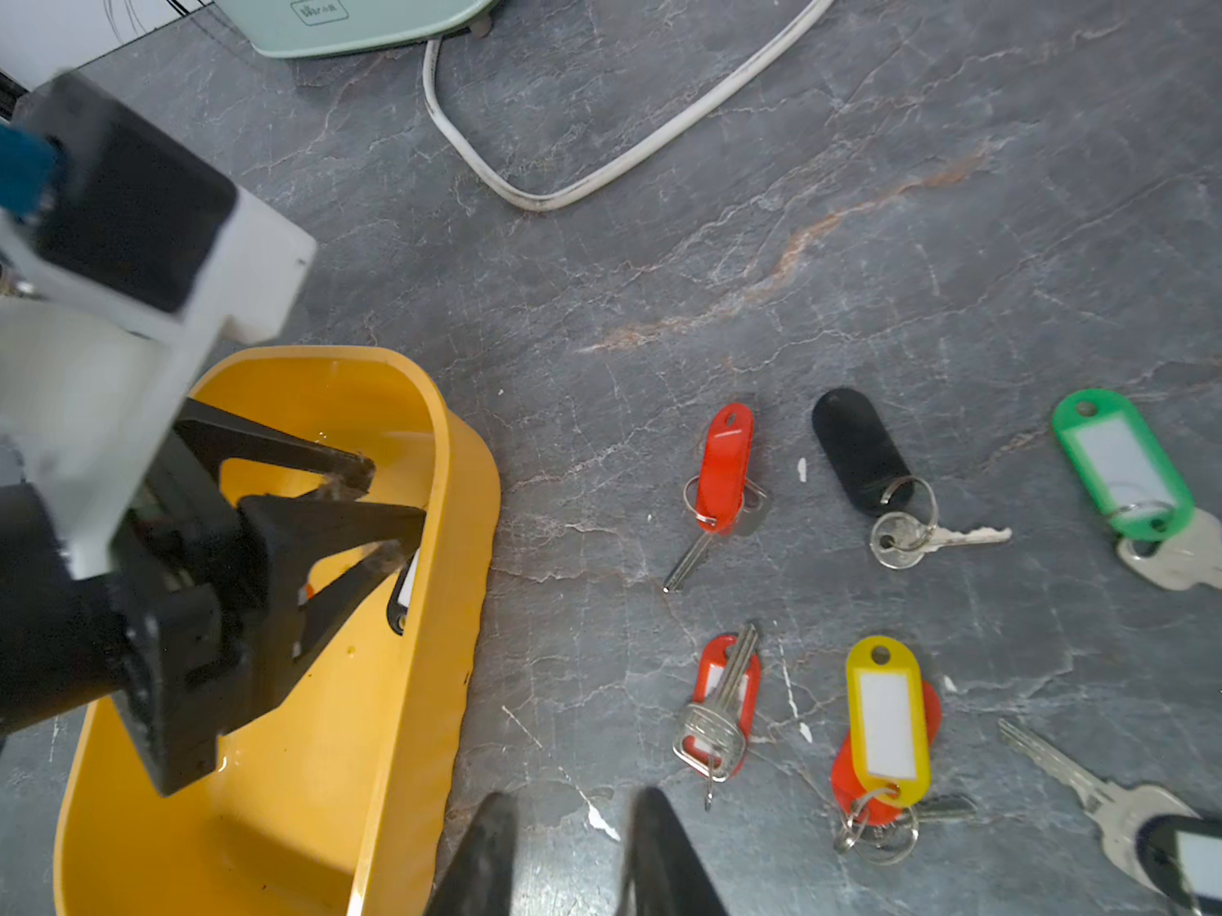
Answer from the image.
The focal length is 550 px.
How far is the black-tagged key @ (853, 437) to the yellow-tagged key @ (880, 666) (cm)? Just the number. 7.7
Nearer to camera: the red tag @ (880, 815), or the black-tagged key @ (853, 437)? red tag
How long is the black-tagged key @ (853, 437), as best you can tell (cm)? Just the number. 4.8
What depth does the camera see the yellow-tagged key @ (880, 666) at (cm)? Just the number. 18.6
